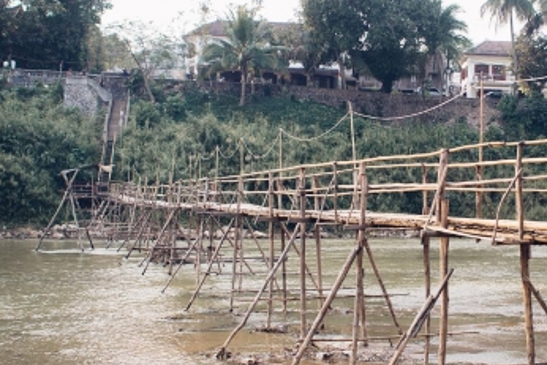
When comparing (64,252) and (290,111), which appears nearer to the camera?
(64,252)

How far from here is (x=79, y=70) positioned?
52442mm

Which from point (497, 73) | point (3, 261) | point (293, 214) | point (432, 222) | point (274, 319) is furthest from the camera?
point (497, 73)

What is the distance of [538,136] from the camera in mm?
46996

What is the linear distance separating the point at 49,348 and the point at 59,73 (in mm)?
35223

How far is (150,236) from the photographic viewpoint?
1262 inches

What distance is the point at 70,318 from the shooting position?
18459 millimetres

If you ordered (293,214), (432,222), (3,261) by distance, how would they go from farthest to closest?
(3,261) > (293,214) > (432,222)

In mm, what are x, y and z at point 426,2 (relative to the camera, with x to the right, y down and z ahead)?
(8847, -10473, 47285)

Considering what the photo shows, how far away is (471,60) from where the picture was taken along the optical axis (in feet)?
202

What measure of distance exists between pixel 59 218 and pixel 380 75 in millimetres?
20402

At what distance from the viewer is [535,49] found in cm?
4849

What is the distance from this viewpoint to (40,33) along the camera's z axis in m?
49.9

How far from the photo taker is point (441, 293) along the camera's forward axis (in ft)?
30.5

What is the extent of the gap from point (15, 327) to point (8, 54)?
36.2m

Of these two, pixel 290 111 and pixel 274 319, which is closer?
pixel 274 319

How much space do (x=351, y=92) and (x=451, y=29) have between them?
7223 millimetres

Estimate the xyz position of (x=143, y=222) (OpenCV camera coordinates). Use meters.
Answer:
(-4.62, 1.41, 30.50)

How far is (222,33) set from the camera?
6115 cm

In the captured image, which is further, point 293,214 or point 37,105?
point 37,105

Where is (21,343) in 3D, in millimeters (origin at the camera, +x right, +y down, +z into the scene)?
(-4571, 2946, 15879)

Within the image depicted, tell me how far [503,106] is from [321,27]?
11.8m

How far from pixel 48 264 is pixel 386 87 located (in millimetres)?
27868
